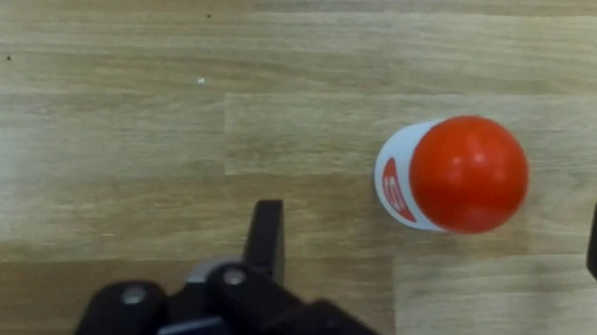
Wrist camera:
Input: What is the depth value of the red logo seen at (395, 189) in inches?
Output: Maybe 6.1 inches.
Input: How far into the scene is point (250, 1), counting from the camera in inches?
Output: 7.3 inches.
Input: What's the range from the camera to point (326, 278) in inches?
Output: Depth: 7.3 inches.
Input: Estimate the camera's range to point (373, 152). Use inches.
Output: The depth is 7.3 inches.
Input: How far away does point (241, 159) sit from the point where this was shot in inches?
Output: 7.3 inches or so.
